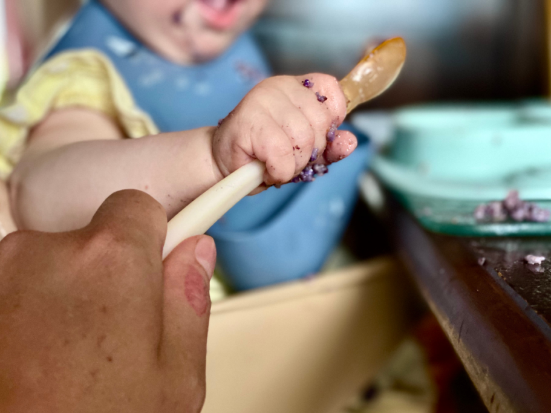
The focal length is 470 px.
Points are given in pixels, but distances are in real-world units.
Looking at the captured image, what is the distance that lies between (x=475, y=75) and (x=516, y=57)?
0.24ft

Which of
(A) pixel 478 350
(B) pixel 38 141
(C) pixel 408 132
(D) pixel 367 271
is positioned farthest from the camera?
(C) pixel 408 132

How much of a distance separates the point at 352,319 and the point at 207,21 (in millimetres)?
305

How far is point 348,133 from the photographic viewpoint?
9.2 inches

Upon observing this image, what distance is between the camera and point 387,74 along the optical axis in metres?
0.24

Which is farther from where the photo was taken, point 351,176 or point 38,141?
point 351,176

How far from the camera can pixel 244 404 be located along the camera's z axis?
0.31m

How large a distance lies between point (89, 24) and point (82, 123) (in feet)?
0.49

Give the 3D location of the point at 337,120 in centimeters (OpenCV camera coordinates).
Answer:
(3, -4, 23)

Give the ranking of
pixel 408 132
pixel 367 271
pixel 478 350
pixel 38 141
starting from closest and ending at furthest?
pixel 478 350
pixel 38 141
pixel 367 271
pixel 408 132

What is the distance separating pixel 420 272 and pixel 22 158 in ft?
1.00

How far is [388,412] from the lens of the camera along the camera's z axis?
0.47 m

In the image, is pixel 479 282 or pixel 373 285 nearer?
pixel 479 282

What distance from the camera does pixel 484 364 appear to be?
0.21 meters

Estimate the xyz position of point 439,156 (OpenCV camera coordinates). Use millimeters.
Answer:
(165, -50, 479)

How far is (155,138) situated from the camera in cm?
26

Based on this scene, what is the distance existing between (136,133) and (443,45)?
2.31ft

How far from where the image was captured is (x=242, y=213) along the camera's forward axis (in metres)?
0.40

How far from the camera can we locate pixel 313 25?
0.87 metres

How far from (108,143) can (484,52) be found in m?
0.80

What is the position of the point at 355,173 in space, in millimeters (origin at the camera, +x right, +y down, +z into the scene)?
(76, -31, 451)

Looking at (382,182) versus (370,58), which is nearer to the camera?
(370,58)

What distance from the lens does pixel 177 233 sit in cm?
20
